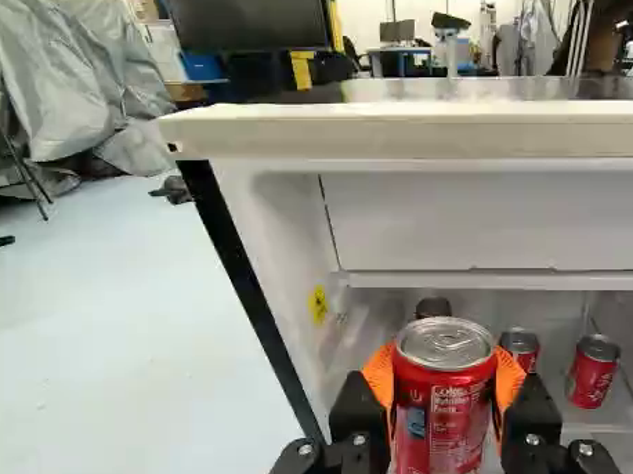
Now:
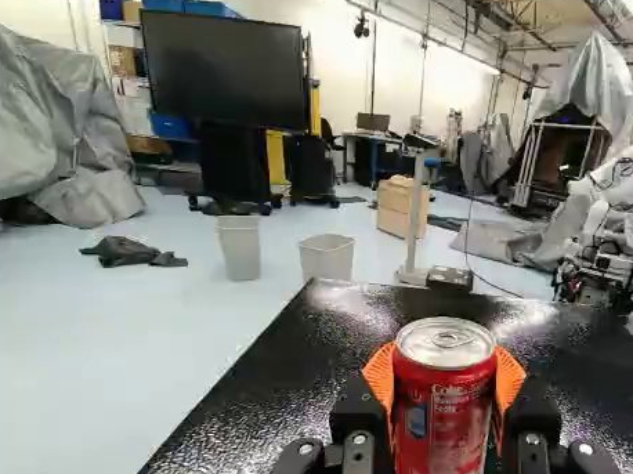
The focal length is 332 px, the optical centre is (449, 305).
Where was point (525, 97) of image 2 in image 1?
out of view
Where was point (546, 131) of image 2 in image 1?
[598, 4]
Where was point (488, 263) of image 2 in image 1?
hidden
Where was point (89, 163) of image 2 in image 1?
[137, 113]
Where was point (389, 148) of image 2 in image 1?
[417, 60]
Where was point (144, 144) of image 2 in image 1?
[182, 92]
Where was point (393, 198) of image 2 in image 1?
hidden
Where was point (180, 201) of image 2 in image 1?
hidden
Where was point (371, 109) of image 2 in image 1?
[393, 16]
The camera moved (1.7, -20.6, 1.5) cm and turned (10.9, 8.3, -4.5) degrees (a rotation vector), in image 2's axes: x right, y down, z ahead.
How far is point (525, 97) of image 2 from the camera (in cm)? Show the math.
Same point in image 1: out of view, so can't triangulate
Depth by eye ≈ 777.1 cm
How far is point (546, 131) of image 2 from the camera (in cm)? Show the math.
Same point in image 1: (598, 4)
Lens distortion: too large to triangulate
Depth by eye ≈ 479.4 cm
